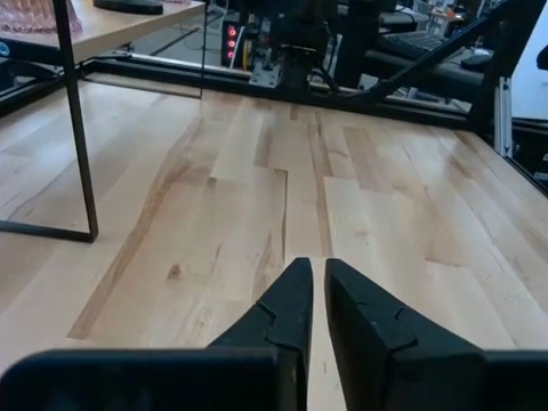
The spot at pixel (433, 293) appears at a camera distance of 11.6in.
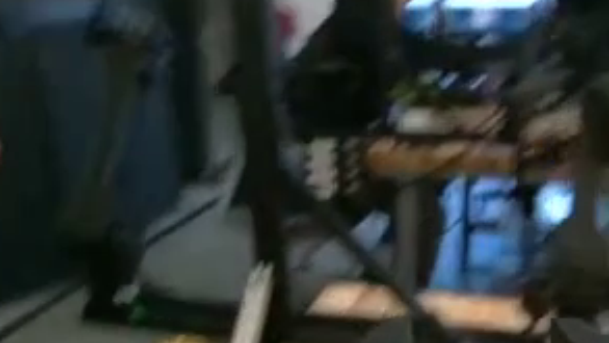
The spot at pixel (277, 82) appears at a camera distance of 30.6in.
